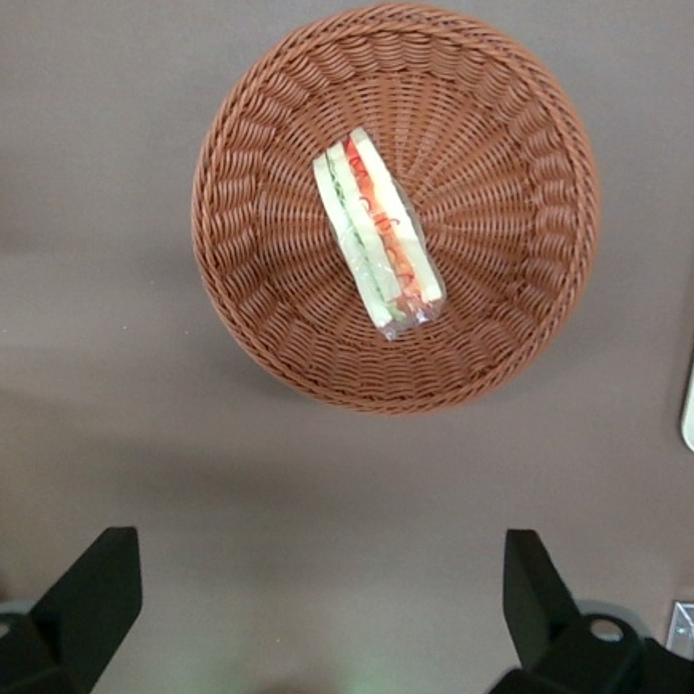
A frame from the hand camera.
Check whether the basket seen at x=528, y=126 sits less than 500 mm away from the jaw tips. yes
Follow the gripper's pointing line: does it get within 40 mm of the sandwich? no
